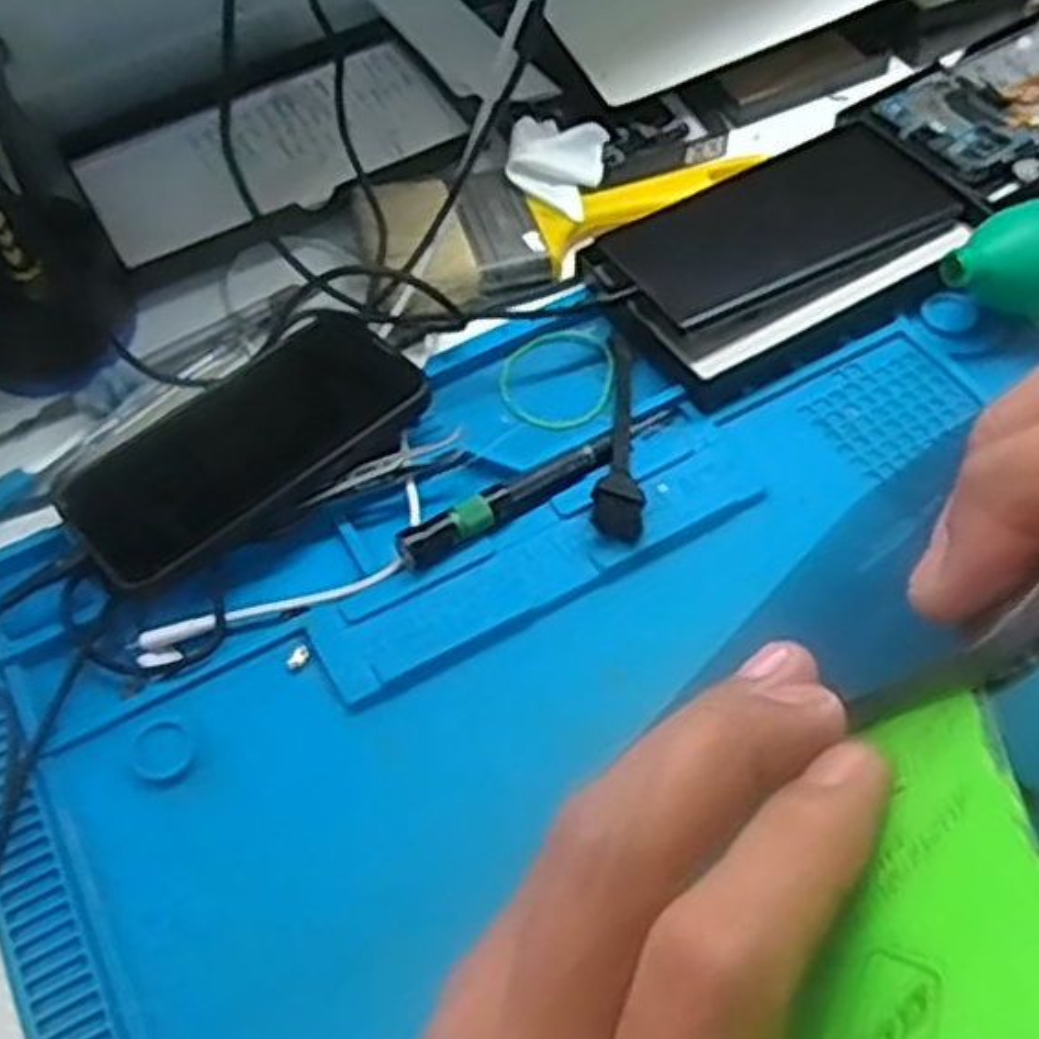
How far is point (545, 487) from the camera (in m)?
0.463
